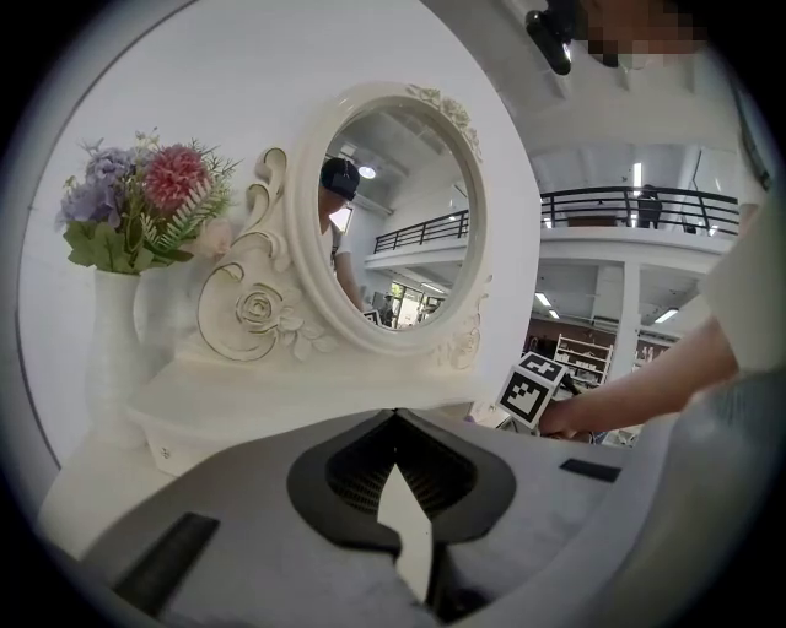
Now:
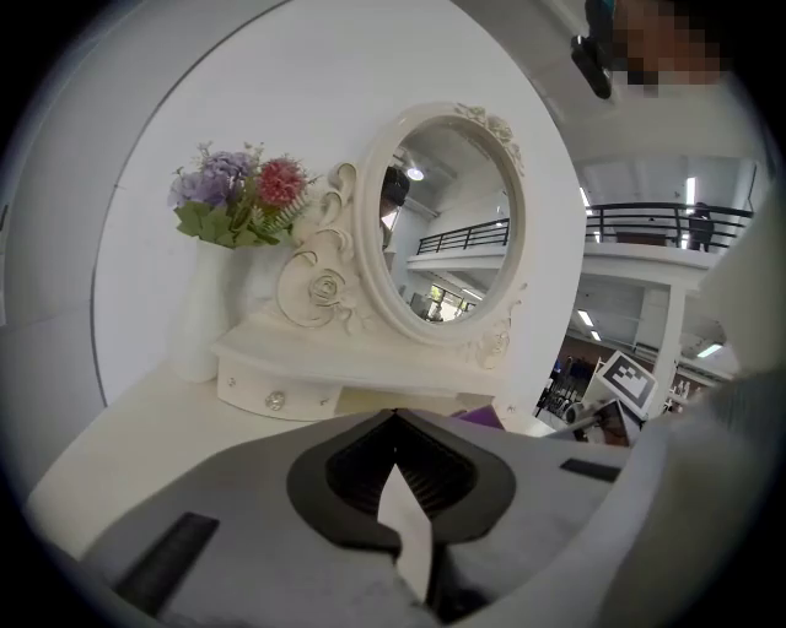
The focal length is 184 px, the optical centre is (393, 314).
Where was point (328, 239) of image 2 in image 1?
[255, 245]
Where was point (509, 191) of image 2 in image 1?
[466, 180]
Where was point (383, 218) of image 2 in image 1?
[331, 216]
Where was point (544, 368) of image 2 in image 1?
[514, 355]
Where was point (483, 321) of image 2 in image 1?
[452, 321]
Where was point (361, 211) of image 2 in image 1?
[295, 206]
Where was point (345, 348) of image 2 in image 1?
[297, 379]
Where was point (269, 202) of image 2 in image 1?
[160, 206]
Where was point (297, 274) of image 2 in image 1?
[220, 295]
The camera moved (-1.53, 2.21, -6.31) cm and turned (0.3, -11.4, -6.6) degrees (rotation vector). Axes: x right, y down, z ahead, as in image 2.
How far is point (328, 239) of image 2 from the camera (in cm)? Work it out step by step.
In image 1: (255, 245)
Lens distortion: too large to triangulate
Depth by eye ≈ 30.5 cm
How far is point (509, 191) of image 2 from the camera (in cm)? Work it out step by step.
In image 1: (466, 180)
Lens distortion: too large to triangulate
Depth by eye ≈ 49.7 cm
